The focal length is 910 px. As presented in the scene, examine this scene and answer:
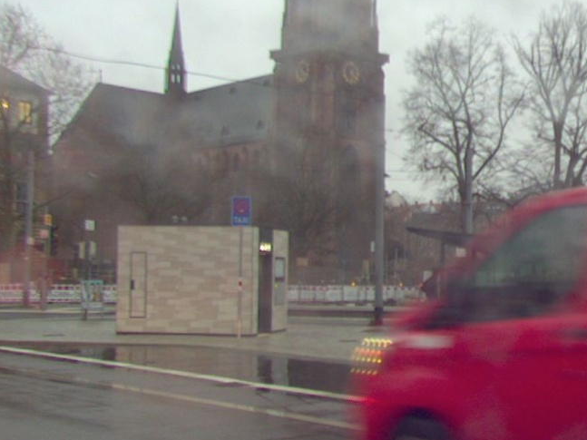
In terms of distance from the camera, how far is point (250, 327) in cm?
2392

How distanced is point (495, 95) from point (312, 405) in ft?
191

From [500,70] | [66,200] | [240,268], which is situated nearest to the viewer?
[240,268]

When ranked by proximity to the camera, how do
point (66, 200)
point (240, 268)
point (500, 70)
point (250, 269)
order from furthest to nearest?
point (66, 200), point (500, 70), point (250, 269), point (240, 268)

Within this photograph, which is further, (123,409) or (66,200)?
(66,200)

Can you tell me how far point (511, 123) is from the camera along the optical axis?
6589 centimetres

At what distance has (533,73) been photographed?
62.4 meters

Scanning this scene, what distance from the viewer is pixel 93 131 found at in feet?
235

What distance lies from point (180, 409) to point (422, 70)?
140ft

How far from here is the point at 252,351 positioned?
20.2m

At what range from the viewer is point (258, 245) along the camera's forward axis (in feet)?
67.3

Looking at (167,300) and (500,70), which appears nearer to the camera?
(167,300)

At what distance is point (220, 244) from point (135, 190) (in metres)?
60.5

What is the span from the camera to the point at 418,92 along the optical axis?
71.4m

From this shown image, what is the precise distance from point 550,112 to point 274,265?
42641mm

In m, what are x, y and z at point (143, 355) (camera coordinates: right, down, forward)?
(-3.74, 3.43, 24.81)

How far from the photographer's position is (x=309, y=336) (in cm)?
2574

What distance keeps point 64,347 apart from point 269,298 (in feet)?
18.5

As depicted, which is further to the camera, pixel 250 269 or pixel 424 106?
pixel 424 106

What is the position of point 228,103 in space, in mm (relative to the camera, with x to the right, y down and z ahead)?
(-1320, -2431, 20438)

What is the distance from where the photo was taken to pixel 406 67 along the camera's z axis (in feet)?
221

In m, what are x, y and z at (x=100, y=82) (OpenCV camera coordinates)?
(-13.94, -10.04, 73.26)

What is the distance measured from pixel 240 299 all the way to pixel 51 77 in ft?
185
